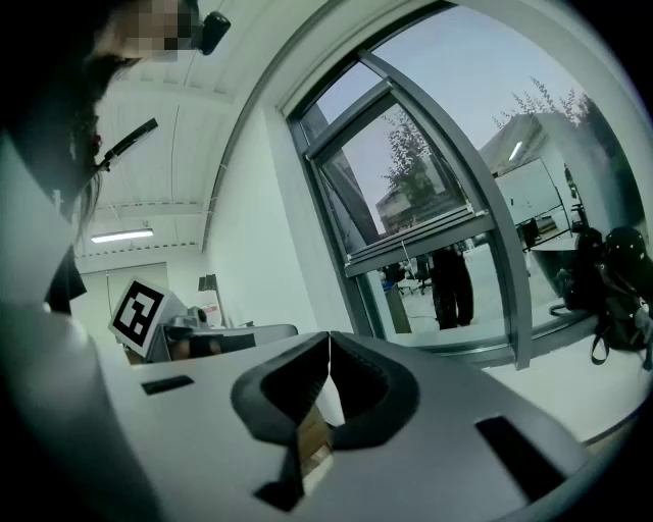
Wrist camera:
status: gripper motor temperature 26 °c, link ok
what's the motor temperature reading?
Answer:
26 °c
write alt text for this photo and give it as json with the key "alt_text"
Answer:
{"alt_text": "fisheye view past a dark two-jaw gripper in a bright white room, with a person at the upper left"}
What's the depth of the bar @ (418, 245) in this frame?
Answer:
From the lens, the bar @ (418, 245) is about 61.6 cm away.
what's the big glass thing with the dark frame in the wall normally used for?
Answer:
it's a window, normally used to let in light and fresh air and to see outside.
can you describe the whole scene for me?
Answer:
it's a wide fisheye view of a white room, with a dark gripper at the bottom and a person leaning in at the upper left. a large grey-framed window fills much of the right side, showing trees and reflections of the room. there's also a black and white square marker on the left and some black bags on the right.
